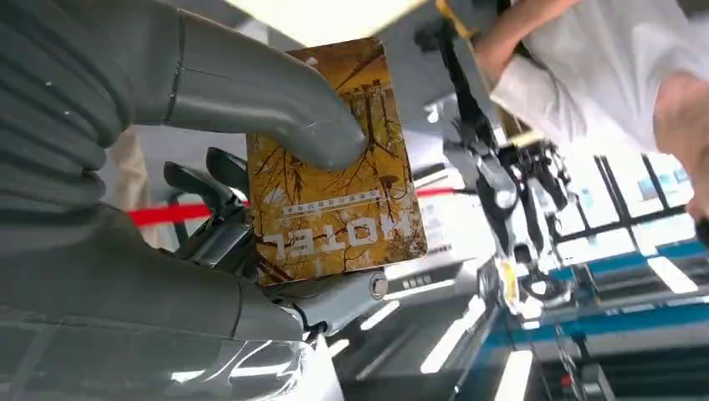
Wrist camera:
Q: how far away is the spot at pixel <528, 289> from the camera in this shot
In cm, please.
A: Roughly 200 cm
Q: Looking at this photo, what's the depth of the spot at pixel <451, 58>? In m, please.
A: Roughly 2.06 m
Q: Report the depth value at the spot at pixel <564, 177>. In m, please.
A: Roughly 3.95 m
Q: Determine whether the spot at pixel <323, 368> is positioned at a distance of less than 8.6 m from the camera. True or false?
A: True
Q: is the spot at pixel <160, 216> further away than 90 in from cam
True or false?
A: False
